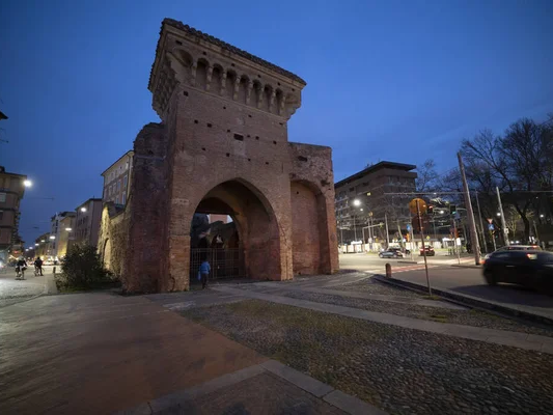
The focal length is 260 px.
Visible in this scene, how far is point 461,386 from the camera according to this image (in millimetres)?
2770

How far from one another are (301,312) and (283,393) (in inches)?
155

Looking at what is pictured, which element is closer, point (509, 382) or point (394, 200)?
point (509, 382)

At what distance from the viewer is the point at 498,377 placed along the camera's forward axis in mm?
2930

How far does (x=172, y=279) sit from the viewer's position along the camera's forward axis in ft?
41.2

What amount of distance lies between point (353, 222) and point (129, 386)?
65.8 meters

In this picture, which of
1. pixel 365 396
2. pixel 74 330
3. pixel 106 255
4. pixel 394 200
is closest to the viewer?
pixel 365 396

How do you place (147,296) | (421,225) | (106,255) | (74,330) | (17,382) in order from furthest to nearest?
(106,255) > (147,296) > (421,225) > (74,330) > (17,382)

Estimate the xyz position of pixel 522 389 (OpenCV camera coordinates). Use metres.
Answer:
(2.58, 1.91, 2.65)

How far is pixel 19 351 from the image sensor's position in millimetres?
4386

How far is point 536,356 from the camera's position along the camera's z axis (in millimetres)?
3455

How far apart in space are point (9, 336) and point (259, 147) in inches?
544

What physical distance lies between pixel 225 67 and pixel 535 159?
3435cm

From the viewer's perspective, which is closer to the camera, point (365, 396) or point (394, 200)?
point (365, 396)

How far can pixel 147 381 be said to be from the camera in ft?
10.4

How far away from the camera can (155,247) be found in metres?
14.7

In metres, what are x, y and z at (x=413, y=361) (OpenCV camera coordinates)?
(1.87, 2.10, 3.46)

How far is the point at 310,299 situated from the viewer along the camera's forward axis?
846 centimetres

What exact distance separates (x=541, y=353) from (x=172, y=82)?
17458mm

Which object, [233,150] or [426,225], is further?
[233,150]

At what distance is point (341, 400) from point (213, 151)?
14.0 m

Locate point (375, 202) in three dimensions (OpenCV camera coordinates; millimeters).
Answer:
(20897, -1040, 53798)

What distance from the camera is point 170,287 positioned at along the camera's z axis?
1248 centimetres
